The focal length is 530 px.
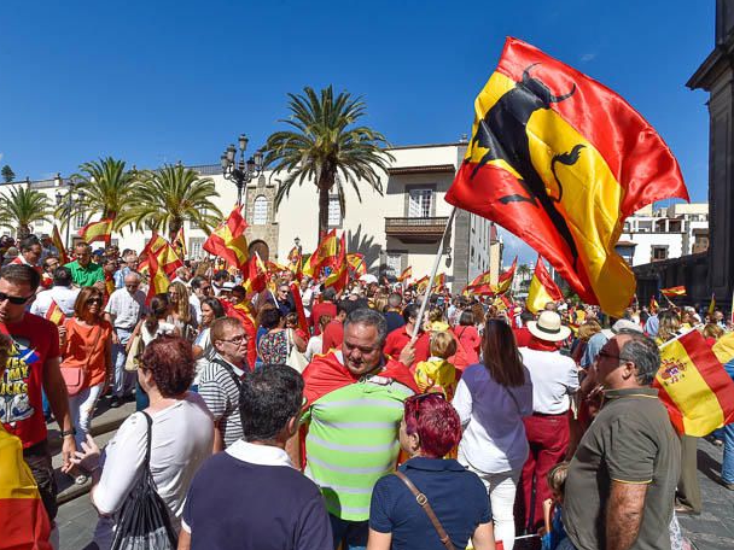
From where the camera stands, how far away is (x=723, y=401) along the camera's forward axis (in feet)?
11.9

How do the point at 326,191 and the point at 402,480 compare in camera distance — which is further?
the point at 326,191

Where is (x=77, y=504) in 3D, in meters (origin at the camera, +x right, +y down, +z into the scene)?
(-2.56, 2.04, 4.60)

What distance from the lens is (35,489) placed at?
1799 millimetres

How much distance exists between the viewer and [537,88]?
4092 mm

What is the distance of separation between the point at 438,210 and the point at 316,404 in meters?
31.3

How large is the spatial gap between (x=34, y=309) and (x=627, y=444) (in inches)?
236

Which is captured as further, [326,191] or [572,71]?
[326,191]

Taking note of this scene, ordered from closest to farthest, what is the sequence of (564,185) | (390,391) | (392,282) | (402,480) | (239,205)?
(402,480) < (390,391) < (564,185) < (239,205) < (392,282)

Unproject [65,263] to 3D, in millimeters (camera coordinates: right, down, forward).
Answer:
(-5236, -200, 9021)

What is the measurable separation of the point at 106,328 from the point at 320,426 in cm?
353

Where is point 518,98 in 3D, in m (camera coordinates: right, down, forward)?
(1.17, -1.37, 4.16)

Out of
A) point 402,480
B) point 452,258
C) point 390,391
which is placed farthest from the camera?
point 452,258

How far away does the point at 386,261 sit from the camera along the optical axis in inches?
1364

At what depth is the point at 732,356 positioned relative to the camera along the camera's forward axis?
7029mm

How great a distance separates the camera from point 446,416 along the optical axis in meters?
2.29

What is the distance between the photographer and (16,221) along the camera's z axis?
42974 mm

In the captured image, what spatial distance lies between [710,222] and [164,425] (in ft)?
96.6

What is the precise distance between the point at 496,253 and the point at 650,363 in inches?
2581

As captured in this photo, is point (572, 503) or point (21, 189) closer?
point (572, 503)

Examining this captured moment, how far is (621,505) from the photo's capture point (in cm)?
223

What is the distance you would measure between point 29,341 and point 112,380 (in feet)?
17.9

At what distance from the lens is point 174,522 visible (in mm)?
2480
